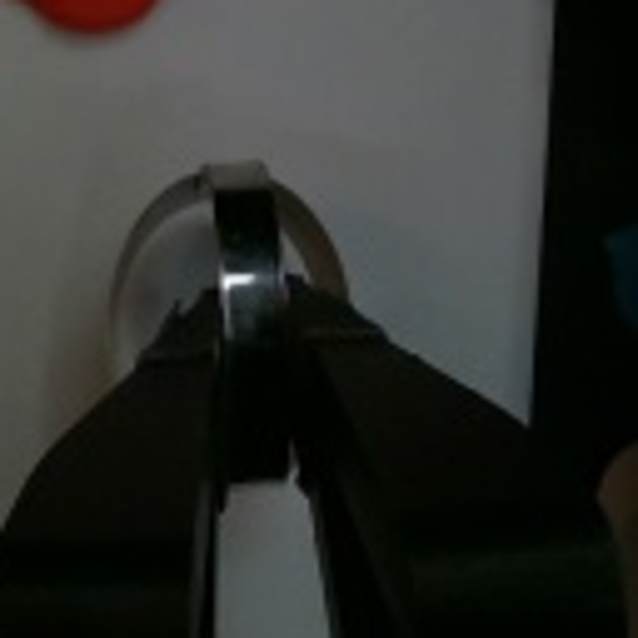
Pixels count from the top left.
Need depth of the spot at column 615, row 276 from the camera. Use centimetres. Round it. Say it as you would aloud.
twenty-four centimetres
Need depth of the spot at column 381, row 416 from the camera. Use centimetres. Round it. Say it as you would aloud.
ten centimetres
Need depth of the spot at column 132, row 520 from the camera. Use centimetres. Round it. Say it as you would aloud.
eight centimetres
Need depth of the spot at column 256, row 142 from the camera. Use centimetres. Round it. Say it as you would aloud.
twenty-two centimetres
